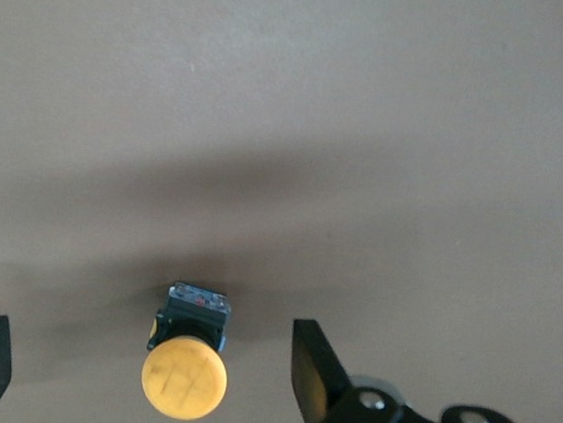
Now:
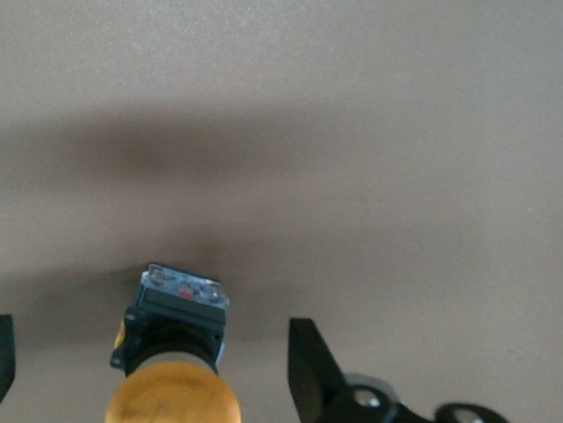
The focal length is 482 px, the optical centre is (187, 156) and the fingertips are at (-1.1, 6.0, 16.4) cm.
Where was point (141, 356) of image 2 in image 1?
[165, 339]
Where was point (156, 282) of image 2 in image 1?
[180, 294]
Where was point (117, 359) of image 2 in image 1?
[151, 344]
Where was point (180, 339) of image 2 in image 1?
[192, 330]
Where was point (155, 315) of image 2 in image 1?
[177, 315]
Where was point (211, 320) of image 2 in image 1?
[217, 320]
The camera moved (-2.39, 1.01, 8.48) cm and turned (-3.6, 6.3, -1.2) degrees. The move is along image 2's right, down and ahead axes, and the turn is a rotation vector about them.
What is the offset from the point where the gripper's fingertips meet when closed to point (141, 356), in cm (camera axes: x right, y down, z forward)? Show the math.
In image 1: (165, 339)
Lens distortion: small
With the camera's turn undone = (165, 339) rotated by (3.6, -6.3, 1.2) degrees = (109, 306)
Parallax in y = 306 - 356 = -50 px
Pixels from centre = 306 - 156 = 150 px
Depth = (focal length * move down - pixels from centre * move ahead) / parallax = (482 * 1.01 - 150 * 8.48) / (-50) = (486.82 - 1272) / (-50) = -785.18 / (-50) = 15.7 cm
Right of the camera = (x - centre x) * depth / focal length = (141 - 187) * 15.7 / 482 = -1.5 cm
Down from the camera = (y - centre y) * depth / focal length = (356 - 156) * 15.7 / 482 = 6.5 cm
From the fingertips = (right, down, depth) - fingertips = (-1.5, 6.5, 15.7) - (-1.1, 6.0, 16.4) = (-0.4, 0.5, -0.7) cm
Between the fingers? yes
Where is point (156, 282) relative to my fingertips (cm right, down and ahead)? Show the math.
In image 1: (180, 294)
Lens distortion: small
With the camera's turn undone = (180, 294) rotated by (3.6, -6.3, 1.2) degrees = (125, 262)
Parallax in x = 125 - 156 = -31 px
Pixels from centre = 125 - 187 = -62 px
Depth = (focal length * move right - pixels from centre * move ahead) / parallax = (482 * (-2.39) - (-62) * 8.48) / (-31) = (-1151.98 - (-525.76)) / (-31) = -626.22 / (-31) = 20.2 cm
Right of the camera = (x - centre x) * depth / focal length = (156 - 187) * 20.2 / 482 = -1.3 cm
Down from the camera = (y - centre y) * depth / focal length = (282 - 156) * 20.2 / 482 = 5.3 cm
From the fingertips = (right, down, depth) - fingertips = (-1.3, 5.3, 20.2) - (-1.1, 6.0, 16.4) = (-0.2, -0.7, 3.8) cm
Between the fingers? no
